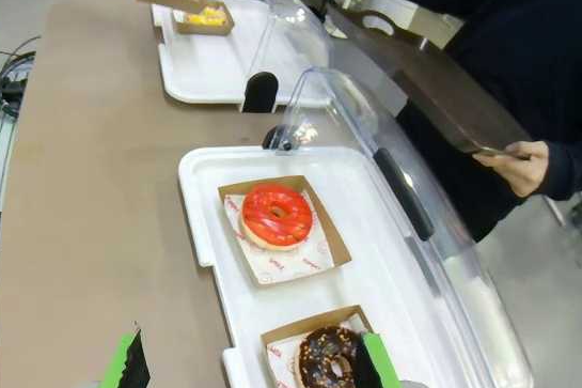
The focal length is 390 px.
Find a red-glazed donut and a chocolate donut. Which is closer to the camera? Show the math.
Red-glazed donut: at (276, 213), depth ≈ 47.7 cm
Chocolate donut: at (330, 344), depth ≈ 39.1 cm
Compare the depths: 39.1 < 47.7
Closer: chocolate donut
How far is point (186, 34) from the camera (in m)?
0.743
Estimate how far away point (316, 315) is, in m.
0.409
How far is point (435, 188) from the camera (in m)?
0.339
